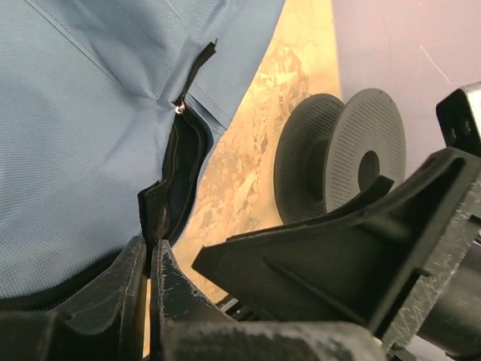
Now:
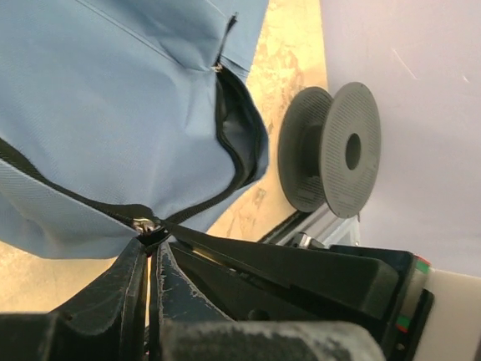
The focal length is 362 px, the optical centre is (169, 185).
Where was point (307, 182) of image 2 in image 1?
[312, 207]
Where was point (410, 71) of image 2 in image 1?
[442, 73]
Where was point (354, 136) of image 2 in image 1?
[370, 154]
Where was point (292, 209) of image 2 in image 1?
hidden
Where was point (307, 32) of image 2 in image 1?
[313, 28]
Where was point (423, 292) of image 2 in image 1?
moved
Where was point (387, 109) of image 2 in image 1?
[412, 120]
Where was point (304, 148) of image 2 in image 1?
[308, 167]
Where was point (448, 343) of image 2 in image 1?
out of view
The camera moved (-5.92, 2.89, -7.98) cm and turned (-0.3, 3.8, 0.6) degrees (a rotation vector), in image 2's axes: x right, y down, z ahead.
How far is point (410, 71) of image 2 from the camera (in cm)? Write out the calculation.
Match in image 1: (442, 73)
Lens distortion: small
Without the rotation = (442, 73) rotated by (0.3, -3.8, -0.6) degrees = (405, 73)
Shift in x = 405 - 410 = -5 px, too small to triangulate
Estimated depth ≈ 54.6 cm
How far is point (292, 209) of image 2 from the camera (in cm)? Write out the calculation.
Match in image 1: hidden, so can't triangulate
Estimated depth ≈ 56.1 cm
